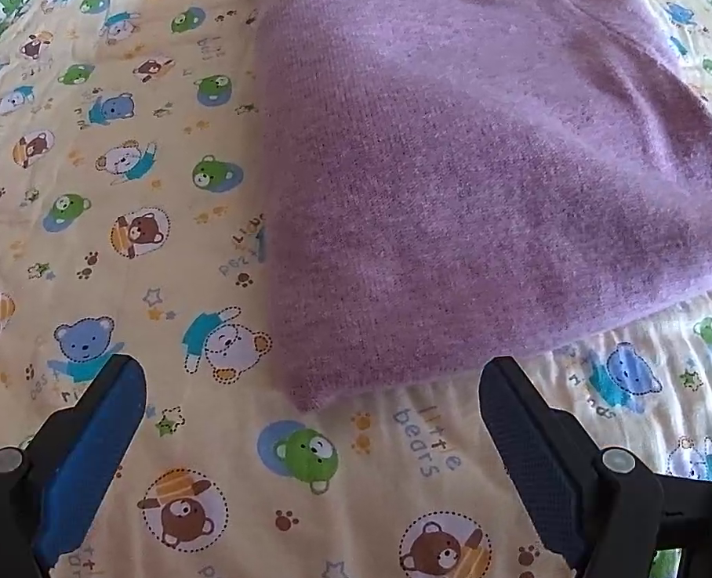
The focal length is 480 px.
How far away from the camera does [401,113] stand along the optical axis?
19.2 centimetres

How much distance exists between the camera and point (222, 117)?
29.4cm

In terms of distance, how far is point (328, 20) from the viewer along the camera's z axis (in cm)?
22.4

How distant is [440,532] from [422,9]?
0.264 meters

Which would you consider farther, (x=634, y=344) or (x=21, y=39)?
(x=21, y=39)

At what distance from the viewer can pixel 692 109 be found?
0.201 meters

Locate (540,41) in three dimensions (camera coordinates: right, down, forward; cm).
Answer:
(10.9, -13.6, 23.5)

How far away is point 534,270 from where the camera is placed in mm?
188

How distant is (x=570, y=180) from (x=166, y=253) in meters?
0.199

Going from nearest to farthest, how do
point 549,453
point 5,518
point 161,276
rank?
point 5,518, point 549,453, point 161,276

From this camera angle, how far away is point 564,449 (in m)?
0.082

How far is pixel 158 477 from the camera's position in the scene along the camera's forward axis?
178 mm

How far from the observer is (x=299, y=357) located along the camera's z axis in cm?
17.9

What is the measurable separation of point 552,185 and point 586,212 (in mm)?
19

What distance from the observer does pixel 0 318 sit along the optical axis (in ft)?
0.688

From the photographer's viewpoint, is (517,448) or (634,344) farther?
(634,344)

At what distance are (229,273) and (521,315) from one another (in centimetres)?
13.9

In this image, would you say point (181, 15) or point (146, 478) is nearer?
point (146, 478)

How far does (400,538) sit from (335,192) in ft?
0.460

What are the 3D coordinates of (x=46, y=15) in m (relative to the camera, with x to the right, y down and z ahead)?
(-0.294, -0.255, 0.336)

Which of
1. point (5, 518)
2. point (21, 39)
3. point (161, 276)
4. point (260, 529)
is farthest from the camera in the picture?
point (21, 39)

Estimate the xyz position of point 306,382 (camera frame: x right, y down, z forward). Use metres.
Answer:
(-0.017, 0.034, 0.174)

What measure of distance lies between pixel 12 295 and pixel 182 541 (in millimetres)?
163
